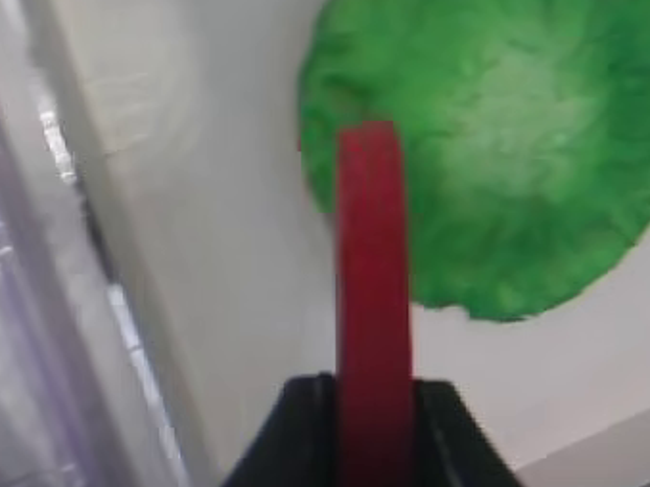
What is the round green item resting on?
It is resting on a plain whitish surface.
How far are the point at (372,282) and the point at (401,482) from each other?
2.1 cm
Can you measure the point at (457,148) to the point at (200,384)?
9.8 cm
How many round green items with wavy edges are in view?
There is one round green item with a wavy edge.
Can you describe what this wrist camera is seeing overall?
A round green item with a ruffled edge and a paler middle lies on a whitish surface. A long red piece reaches up from the bottom of the view, with dark parts on both sides of its base. Shiny, see-through material runs along the left side.
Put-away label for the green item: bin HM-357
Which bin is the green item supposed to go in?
The green item should go in bin HM-357.
